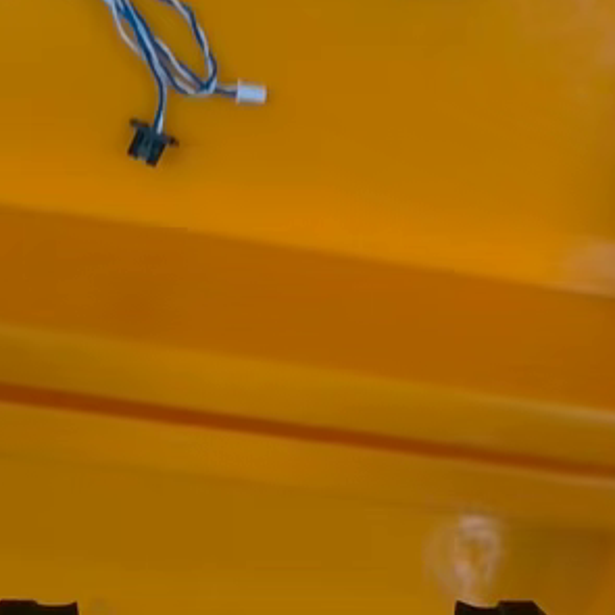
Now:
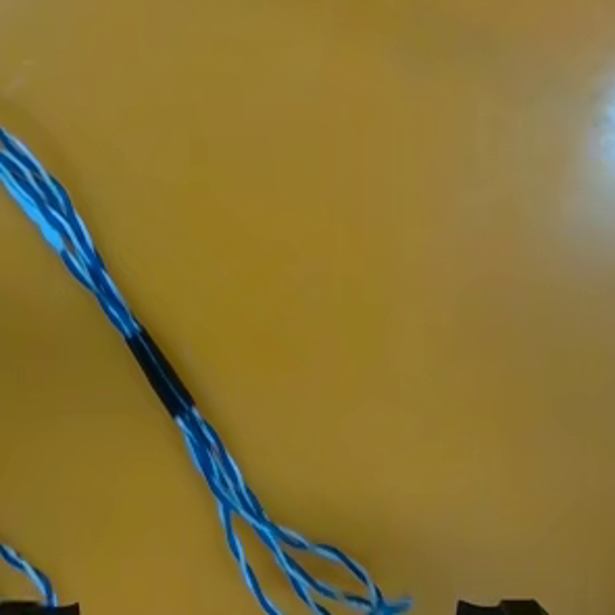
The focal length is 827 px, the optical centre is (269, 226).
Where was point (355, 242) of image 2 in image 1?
out of view
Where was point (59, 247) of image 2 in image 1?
out of view
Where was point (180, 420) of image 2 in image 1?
out of view
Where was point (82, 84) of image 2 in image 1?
out of view
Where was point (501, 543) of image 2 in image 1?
out of view
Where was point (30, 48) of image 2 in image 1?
out of view
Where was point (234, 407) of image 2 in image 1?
out of view
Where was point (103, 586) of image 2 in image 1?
[233, 3]
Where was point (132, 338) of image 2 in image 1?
out of view
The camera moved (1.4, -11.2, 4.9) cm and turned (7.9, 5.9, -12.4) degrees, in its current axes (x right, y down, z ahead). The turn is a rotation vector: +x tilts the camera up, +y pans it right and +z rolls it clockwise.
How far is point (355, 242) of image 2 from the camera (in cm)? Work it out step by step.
Match in image 1: out of view, so can't triangulate
Depth ≈ 16.7 cm
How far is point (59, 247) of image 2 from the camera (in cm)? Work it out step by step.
Match in image 1: out of view, so can't triangulate
Depth ≈ 16.1 cm
